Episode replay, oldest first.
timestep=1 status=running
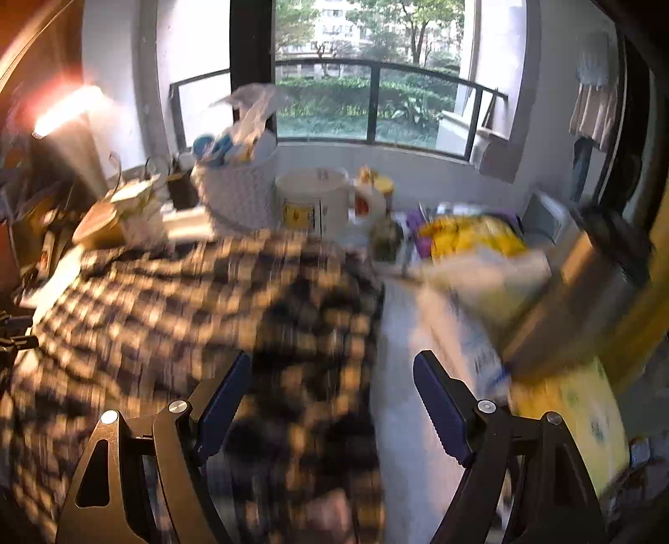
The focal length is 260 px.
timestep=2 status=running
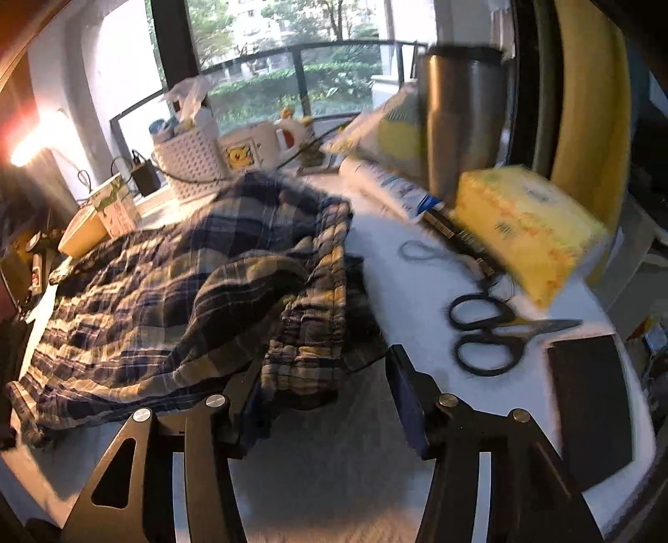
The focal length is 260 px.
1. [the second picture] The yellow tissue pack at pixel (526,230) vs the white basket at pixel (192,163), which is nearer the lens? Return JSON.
{"value": "yellow tissue pack"}
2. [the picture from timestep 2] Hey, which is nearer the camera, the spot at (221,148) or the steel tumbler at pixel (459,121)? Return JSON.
{"value": "steel tumbler at pixel (459,121)"}
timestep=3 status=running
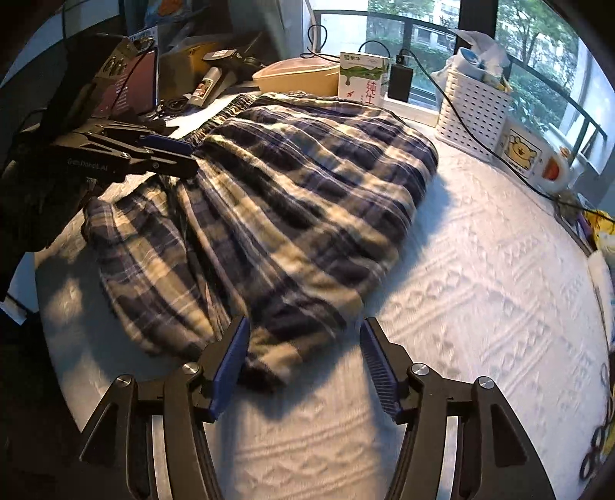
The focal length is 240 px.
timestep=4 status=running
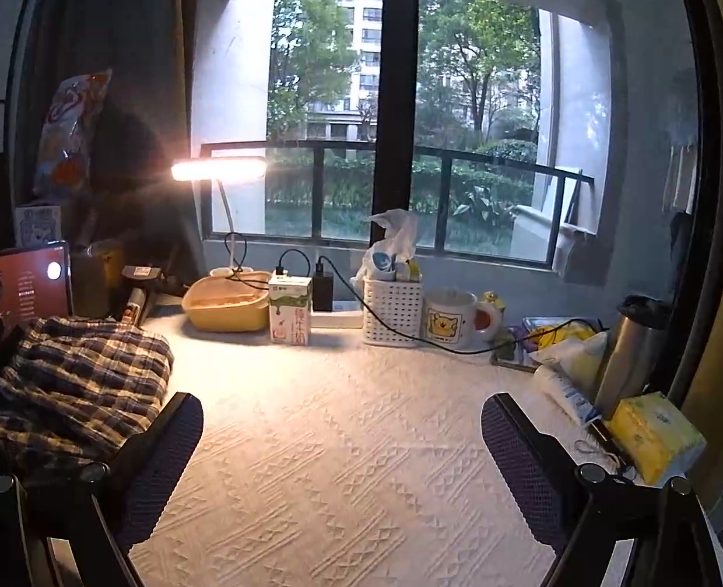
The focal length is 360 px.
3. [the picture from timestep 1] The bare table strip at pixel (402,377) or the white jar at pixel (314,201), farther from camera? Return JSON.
{"value": "white jar"}
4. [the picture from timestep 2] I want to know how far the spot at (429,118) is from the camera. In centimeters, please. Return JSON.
{"value_cm": 18.5}
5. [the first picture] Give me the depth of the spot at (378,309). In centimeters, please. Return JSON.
{"value_cm": 24.0}
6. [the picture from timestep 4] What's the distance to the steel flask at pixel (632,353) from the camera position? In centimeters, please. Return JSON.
{"value_cm": 36.1}
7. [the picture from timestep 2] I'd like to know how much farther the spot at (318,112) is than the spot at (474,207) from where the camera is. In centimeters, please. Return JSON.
{"value_cm": 148.7}
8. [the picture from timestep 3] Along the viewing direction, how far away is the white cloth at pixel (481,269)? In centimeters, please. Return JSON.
{"value_cm": 14.4}
